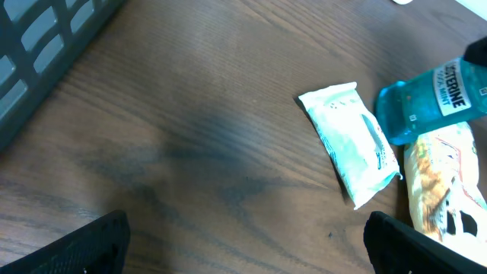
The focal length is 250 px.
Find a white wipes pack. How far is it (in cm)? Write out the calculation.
Position in the image: (352, 137)
Endpoints: (327, 87), (379, 190)
Apparent size = √((379 − 327)² + (190 − 87)²) = 115 px
True size ≈ 11.5 cm
Depth = focal length × true size / apparent size = 250 × 11.5 / 115 = 25.0 cm
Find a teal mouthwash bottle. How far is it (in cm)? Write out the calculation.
Position in the image: (431, 102)
Endpoints: (428, 71), (454, 123)
Apparent size = √((454 − 428)² + (123 − 71)²) = 58 px
True size ≈ 5.8 cm
Depth = focal length × true size / apparent size = 250 × 5.8 / 58 = 25.0 cm
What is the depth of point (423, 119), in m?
0.251
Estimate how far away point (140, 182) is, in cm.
18.2
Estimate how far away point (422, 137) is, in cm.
27.9
